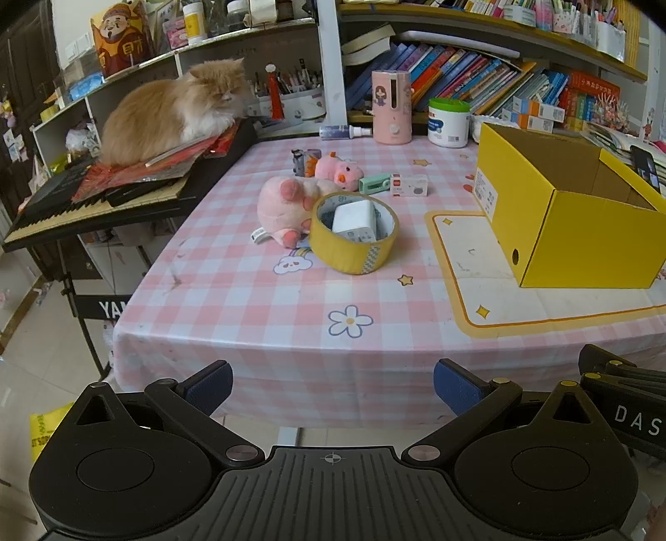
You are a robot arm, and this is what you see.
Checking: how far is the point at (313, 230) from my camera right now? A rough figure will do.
about 12 inches
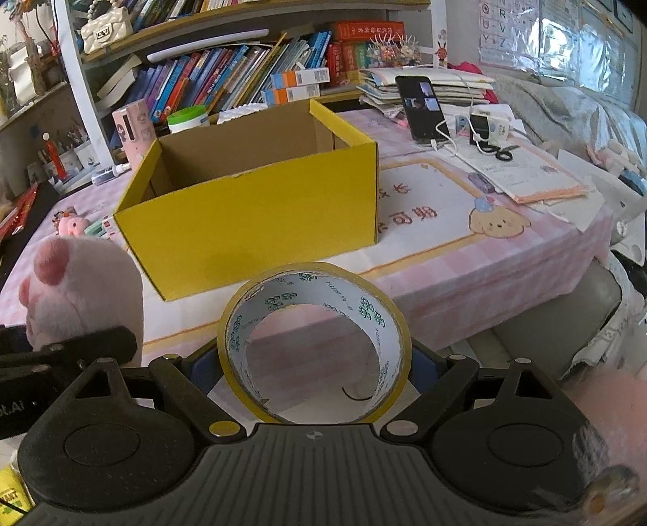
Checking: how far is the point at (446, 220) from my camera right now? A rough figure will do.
about 14 inches
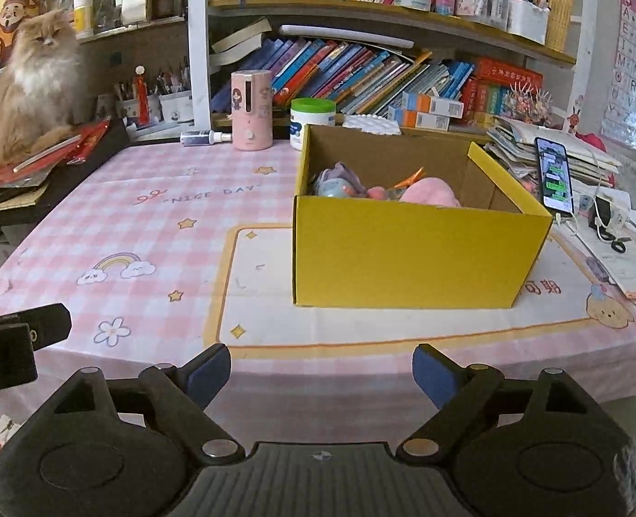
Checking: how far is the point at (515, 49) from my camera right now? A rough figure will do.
about 27 inches
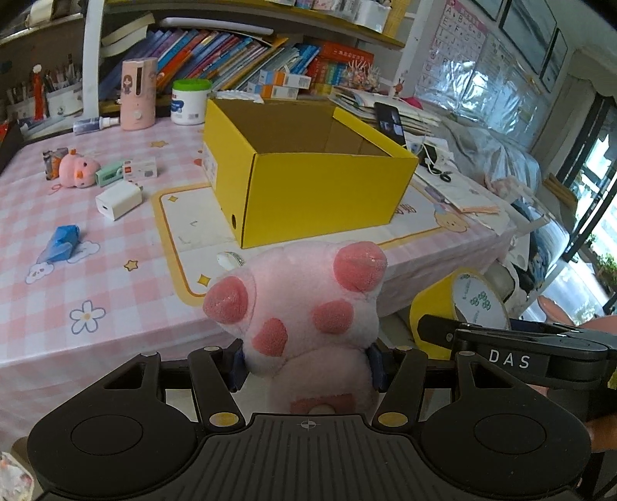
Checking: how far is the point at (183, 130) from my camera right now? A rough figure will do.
about 21 inches
